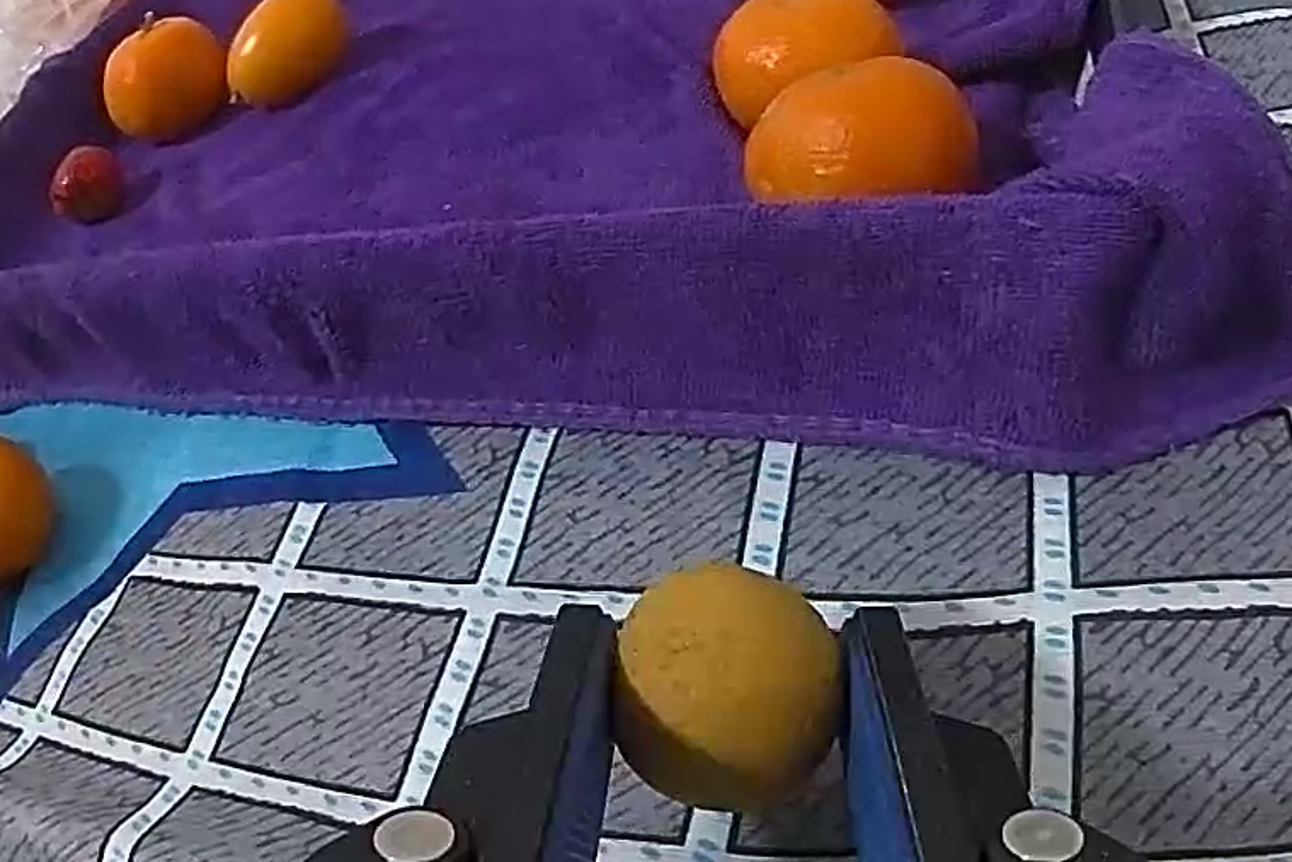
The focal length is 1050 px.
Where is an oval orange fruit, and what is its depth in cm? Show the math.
Pixel: (795, 29)
Opposite edges: (713, 81), (876, 0)
Span in pixels = sqrt((876 - 713)**2 + (81 - 0)**2) = 182 px
Real span ~ 3.8 cm
Depth = focal length * real span / span in pixels = 1050 * 3.8 / 182 = 21.9 cm
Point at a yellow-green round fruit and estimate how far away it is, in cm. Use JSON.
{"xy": [729, 690], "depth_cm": 10.5}
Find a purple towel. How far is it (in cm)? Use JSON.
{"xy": [531, 137], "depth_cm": 24.5}
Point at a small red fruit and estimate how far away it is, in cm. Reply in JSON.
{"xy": [87, 184], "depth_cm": 26.7}
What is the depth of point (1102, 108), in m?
0.160
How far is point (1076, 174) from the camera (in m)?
0.142
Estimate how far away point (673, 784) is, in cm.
10.7
